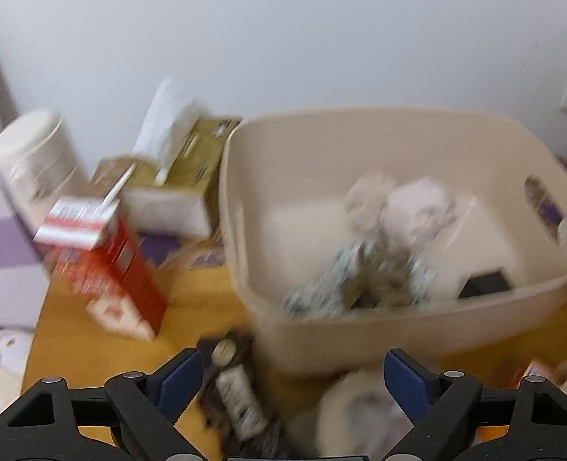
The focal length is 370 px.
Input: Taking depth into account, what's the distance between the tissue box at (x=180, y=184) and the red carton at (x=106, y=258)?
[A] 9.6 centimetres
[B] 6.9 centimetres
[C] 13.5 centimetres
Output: C
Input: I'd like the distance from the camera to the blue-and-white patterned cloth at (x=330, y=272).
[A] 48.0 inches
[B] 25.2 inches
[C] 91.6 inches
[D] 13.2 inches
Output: D
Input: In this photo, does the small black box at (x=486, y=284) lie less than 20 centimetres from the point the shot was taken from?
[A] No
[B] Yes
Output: A
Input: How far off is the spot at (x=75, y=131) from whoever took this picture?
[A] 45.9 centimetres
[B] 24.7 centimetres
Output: A
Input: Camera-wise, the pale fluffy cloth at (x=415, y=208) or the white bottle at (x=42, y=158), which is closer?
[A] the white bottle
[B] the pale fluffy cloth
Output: A
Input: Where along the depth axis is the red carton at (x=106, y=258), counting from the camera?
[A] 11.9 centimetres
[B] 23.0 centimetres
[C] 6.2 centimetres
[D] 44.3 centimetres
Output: B
